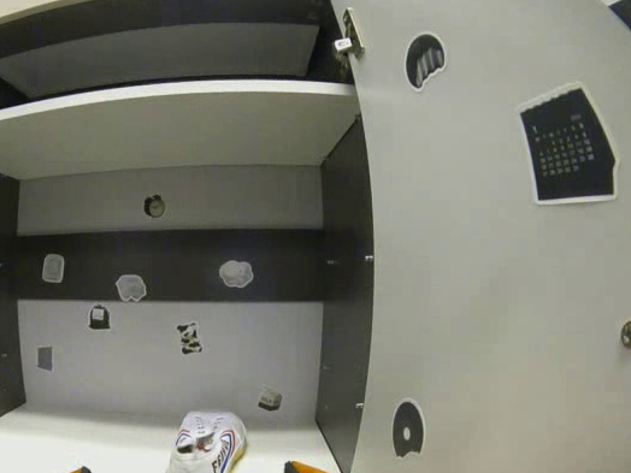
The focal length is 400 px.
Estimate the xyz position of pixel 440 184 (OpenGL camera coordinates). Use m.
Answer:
(0.072, 0.034, -0.209)

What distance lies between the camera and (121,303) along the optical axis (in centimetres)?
50.0

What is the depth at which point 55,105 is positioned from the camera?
28.3 centimetres

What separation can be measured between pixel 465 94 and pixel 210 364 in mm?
509

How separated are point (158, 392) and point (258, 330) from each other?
190 mm

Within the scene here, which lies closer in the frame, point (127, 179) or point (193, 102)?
point (193, 102)

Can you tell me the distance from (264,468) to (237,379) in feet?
0.610

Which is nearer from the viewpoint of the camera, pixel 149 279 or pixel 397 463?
pixel 397 463

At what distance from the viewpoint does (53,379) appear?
455 mm

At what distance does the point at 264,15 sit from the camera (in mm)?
392

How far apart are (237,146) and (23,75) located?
0.363 meters

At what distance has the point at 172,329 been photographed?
51.2cm

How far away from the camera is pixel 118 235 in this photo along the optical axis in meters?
0.512

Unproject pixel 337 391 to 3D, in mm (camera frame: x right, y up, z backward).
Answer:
(37, -205, -427)

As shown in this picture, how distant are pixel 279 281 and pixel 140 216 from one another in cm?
23.4

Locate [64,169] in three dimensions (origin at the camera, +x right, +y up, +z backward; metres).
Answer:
(-0.351, 0.127, -0.464)

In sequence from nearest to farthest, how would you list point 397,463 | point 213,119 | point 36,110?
point 397,463 < point 36,110 < point 213,119

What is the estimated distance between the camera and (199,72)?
536 mm

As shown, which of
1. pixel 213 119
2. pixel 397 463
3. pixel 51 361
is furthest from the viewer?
pixel 51 361

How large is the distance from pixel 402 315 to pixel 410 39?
0.205 m

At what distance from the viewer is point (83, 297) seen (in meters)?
0.487

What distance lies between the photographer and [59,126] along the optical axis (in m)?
0.322

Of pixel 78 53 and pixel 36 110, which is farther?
pixel 78 53
